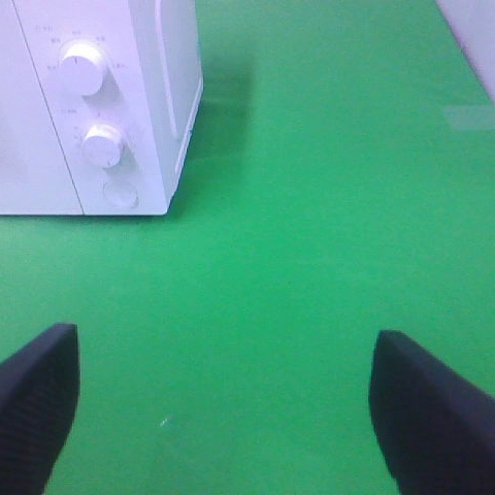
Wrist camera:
Tell me how much farther the gripper must advance to line up with the round button at x=83, y=67. Roughly is fine.
Answer:
339 mm
To line the hand up with the microwave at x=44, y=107, how far left or right, and how far up or down? Roughly is fine.
Answer:
Left 158 mm; up 8 mm
What is the lateral distance, with direction, from the gripper tips to the round button at x=83, y=67? Roughly is fine.
Answer:
Left 111 mm
